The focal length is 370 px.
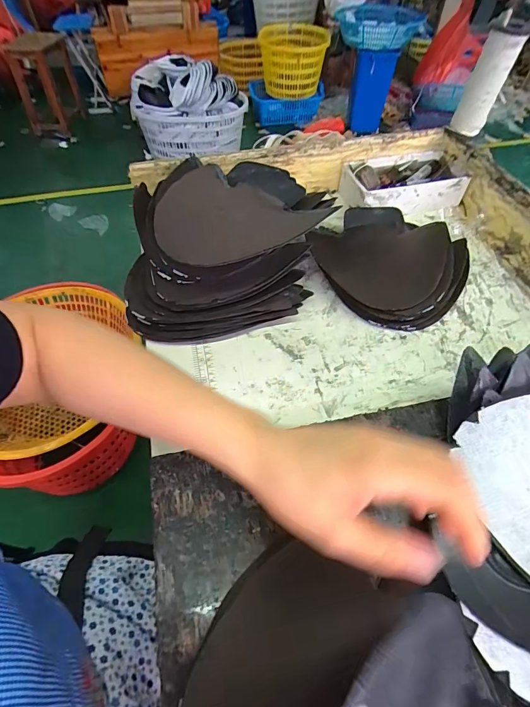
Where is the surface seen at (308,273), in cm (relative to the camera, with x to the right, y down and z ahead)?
(6.2, -11.3, 52.5)

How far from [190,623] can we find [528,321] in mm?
502

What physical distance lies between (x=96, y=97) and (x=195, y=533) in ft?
7.17

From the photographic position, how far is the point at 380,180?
1.929 ft

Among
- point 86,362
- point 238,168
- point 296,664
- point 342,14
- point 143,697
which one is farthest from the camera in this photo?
point 342,14

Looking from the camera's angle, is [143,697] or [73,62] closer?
[143,697]

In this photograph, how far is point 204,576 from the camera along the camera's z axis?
0.29 m

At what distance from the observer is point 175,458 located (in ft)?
1.13

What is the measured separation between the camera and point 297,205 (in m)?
0.44

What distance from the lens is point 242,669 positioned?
0.755 ft

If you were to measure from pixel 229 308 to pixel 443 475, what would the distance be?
29.5 cm

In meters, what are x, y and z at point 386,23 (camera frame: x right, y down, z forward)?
(0.616, -1.671, 1.882)

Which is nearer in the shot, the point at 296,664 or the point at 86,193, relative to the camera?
the point at 296,664

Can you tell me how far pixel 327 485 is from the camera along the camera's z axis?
0.22 metres

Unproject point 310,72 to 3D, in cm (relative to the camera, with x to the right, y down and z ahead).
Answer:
(21.9, -136.5, 180.2)

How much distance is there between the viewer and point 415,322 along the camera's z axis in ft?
1.52

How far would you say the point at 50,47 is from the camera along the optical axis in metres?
1.52

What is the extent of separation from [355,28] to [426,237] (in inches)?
81.00

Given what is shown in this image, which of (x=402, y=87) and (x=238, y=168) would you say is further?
(x=402, y=87)

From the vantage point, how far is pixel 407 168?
619 mm

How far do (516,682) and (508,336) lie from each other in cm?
35.6

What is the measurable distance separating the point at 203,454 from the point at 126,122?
2.09 meters

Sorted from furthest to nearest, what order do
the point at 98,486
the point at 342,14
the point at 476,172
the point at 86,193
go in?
the point at 342,14
the point at 86,193
the point at 98,486
the point at 476,172
